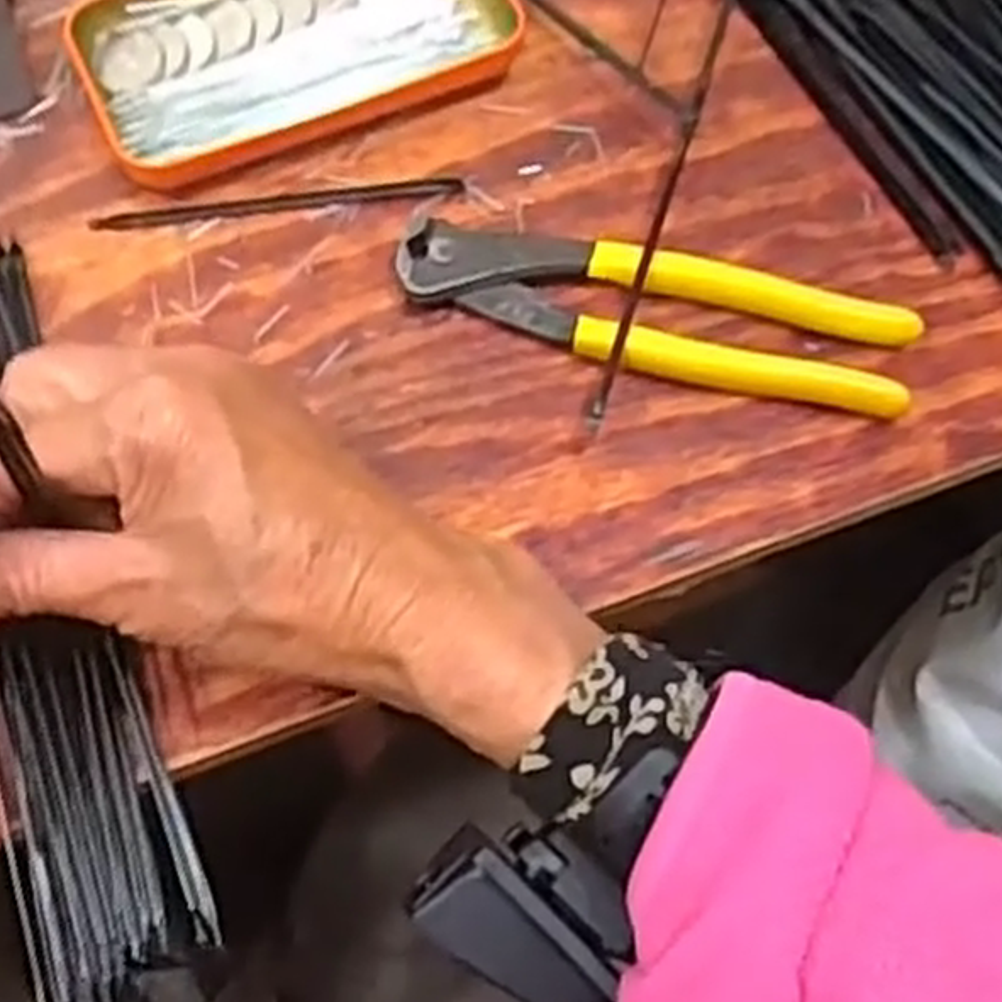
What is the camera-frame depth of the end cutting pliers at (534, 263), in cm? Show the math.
Edge pixels: (394, 269), (904, 385)
Physical span parallel to the image plane ≈ 16.6 cm
Span in pixels = sqrt((904 - 394)^2 + (385 - 269)^2) = 523 px
Focal length ≈ 1340 px
Distance from the camera = focal length * physical span / span in pixels = 1340 * 16.6 / 523 = 42.5 cm
